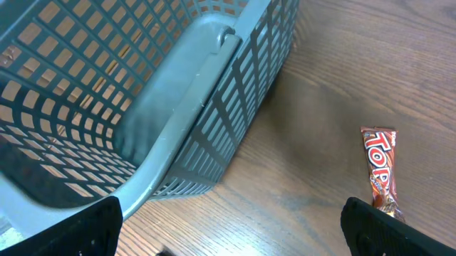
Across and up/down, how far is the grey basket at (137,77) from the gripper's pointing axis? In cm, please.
left: 17.8 cm, down: 3.4 cm

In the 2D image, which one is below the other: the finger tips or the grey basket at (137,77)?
the finger tips

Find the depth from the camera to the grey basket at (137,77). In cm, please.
44.3 cm

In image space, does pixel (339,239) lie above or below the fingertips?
below

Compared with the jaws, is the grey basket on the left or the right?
left

